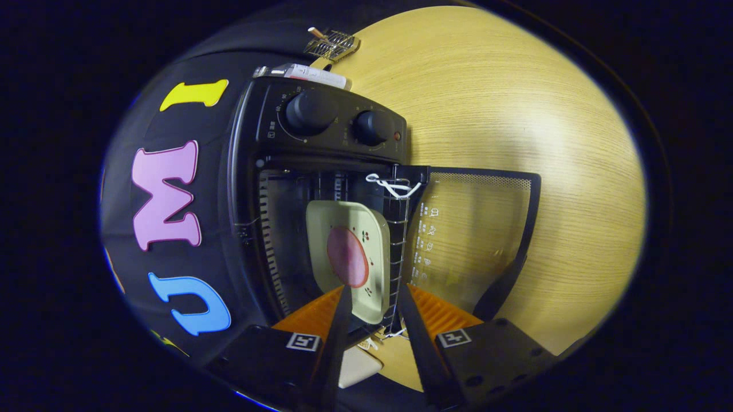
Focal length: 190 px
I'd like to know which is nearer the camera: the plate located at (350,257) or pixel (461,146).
Pixel (461,146)
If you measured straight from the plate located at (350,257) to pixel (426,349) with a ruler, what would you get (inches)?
5.6 inches
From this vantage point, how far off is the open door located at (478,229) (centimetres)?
15.4 centimetres
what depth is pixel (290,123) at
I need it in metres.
0.106 metres
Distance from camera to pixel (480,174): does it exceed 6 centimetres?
Yes
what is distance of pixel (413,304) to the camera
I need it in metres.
0.114 metres
